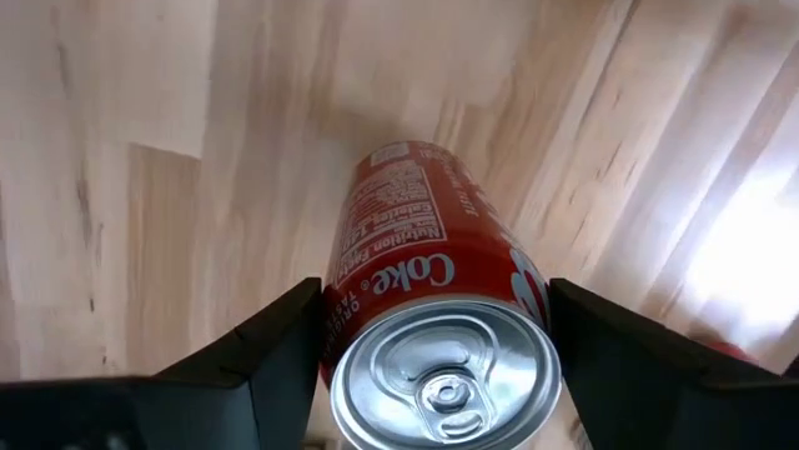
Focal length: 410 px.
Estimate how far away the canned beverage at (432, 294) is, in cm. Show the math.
Real size ≈ 5.1 cm
Edges: (325, 294), (546, 294)
Size in the image = 546 - 325 = 221 px
Distance from the camera = focal length × real size / size in the image = 410 × 5.1 / 221 = 9.5 cm
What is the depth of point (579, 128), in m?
0.202
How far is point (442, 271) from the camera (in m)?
0.084
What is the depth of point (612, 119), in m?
0.202
